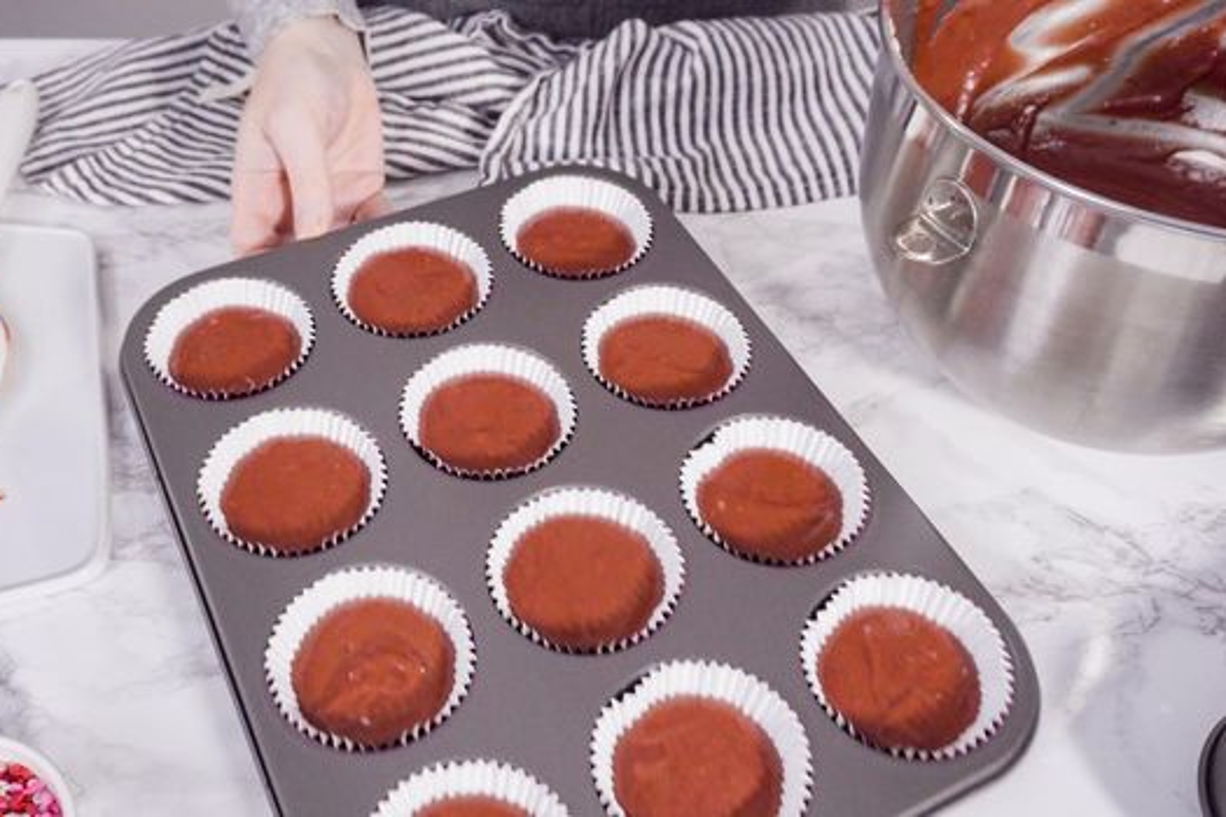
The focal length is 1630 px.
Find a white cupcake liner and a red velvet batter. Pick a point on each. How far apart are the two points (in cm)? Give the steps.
White cupcake liner: at (935, 612), depth ~ 54.6 cm
Red velvet batter: at (372, 671), depth ~ 53.8 cm
Difference across the image ~ 18.9 cm
Depth difference = 54.6 - 53.8 = 0.8 cm
Straight-line distance = sqrt(difference across the image**2 + depth difference**2) = sqrt(18.9**2 + 0.8**2) = 18.9 cm
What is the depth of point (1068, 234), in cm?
49.6
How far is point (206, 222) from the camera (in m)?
0.71
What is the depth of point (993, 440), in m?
0.63
